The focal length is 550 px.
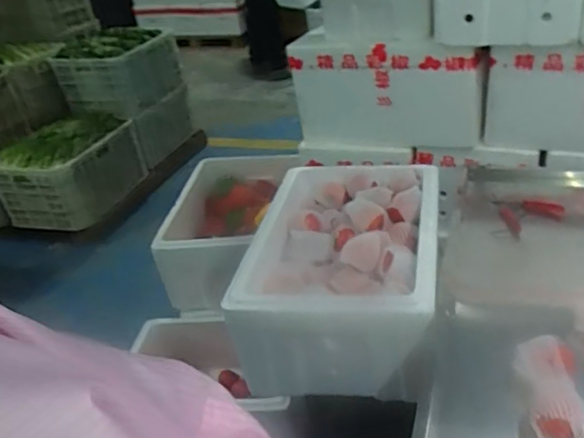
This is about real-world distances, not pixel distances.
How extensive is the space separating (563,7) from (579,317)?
749 mm

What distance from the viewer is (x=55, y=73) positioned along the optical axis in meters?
2.452

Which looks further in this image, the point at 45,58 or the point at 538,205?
the point at 45,58

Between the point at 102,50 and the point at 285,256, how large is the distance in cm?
165.8

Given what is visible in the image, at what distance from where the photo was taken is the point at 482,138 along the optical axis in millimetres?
1394

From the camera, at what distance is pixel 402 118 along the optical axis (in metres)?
1.431

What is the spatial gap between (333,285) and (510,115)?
2.292 ft

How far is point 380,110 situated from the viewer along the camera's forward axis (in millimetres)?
1459

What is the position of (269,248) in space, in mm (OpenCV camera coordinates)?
(-42, 62, 1145)

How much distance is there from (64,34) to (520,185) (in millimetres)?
2103

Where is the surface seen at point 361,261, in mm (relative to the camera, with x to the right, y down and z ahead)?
(136, 82, 1036)

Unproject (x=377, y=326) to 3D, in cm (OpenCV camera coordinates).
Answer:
(13.5, 16.9, 84.2)

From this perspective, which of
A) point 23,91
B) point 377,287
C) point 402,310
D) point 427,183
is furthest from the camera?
point 23,91

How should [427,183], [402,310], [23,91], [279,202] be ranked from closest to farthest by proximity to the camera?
[402,310] < [427,183] < [279,202] < [23,91]

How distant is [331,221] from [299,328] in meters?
0.328

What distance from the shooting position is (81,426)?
0.658ft

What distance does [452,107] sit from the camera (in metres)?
1.365

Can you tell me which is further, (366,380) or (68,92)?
(68,92)

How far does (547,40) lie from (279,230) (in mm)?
758

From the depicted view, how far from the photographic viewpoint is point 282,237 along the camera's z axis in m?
1.155

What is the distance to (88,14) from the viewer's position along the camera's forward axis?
8.814ft

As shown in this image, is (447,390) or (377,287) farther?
(377,287)

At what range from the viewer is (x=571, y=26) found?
116.4 cm
